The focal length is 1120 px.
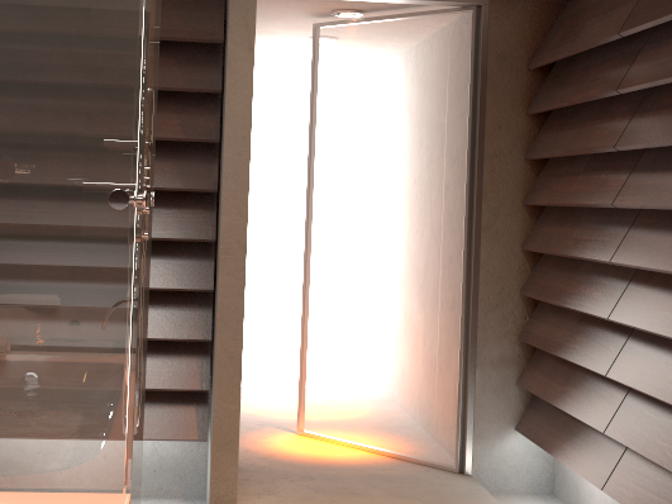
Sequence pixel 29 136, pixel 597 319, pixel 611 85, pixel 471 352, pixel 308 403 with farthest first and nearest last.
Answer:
pixel 308 403 > pixel 471 352 > pixel 597 319 > pixel 611 85 > pixel 29 136

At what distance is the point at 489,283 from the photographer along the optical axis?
4.74 m

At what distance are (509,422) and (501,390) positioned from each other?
137 millimetres

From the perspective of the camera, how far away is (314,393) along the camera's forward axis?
17.6 feet

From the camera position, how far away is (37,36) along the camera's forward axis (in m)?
2.29

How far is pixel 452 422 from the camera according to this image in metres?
4.82

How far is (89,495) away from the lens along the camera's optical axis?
2.31m

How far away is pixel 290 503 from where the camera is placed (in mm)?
4208

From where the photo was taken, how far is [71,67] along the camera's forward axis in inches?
90.6

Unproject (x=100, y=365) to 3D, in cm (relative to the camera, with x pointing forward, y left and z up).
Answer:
(234, 49, -24)

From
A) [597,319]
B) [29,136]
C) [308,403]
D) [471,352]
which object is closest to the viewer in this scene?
[29,136]

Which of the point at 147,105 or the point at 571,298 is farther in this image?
the point at 571,298

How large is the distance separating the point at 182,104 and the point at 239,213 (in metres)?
0.52

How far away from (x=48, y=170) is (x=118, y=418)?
0.54 metres

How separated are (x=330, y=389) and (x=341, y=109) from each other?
131 centimetres

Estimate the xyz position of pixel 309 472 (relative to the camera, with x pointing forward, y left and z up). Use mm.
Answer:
(4685, 111, -907)

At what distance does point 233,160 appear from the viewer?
407cm

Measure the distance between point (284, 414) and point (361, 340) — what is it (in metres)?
0.95

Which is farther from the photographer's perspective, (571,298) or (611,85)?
(571,298)

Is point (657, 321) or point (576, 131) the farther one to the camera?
point (576, 131)

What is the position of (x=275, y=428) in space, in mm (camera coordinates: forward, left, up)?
(5535, 299, -860)

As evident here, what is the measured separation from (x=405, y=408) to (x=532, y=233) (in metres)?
0.96

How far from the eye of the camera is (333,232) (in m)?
5.27
